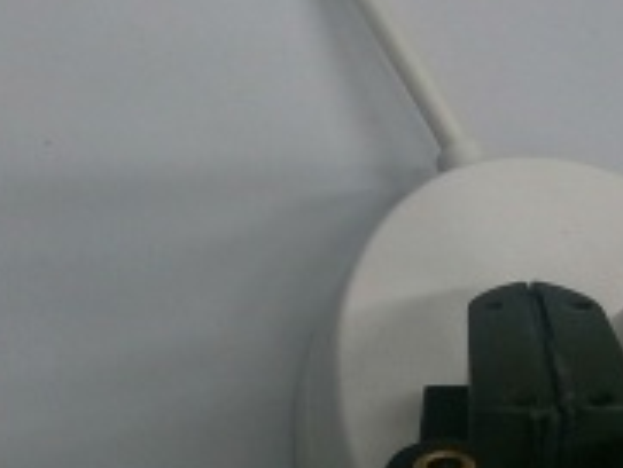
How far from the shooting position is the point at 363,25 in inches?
7.72

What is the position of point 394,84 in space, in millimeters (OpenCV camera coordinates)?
(21, -37, 188)

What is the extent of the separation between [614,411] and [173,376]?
8.5 centimetres

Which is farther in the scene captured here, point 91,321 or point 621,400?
point 91,321

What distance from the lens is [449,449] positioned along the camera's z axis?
70 millimetres

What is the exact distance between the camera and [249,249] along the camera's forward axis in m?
0.152

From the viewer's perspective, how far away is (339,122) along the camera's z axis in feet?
0.579

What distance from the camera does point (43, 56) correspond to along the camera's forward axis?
0.167 m

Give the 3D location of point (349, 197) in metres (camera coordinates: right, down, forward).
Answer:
(0.009, -0.008, 0.165)

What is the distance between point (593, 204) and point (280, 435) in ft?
0.239

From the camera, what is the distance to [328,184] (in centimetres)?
16.6

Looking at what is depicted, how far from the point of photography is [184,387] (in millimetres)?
134

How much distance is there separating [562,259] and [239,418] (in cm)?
6.4

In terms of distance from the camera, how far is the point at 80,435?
0.127 m

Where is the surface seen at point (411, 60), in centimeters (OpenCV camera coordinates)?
(2.4, -4.0, 17.5)

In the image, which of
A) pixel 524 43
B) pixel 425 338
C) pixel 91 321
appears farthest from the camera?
pixel 524 43

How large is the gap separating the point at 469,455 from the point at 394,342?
0.046 meters

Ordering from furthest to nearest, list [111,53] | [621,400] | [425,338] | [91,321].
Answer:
1. [111,53]
2. [91,321]
3. [425,338]
4. [621,400]

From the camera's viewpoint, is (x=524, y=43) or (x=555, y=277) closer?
(x=555, y=277)

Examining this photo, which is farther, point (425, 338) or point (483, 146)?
point (483, 146)

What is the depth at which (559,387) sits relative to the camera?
7.4 centimetres
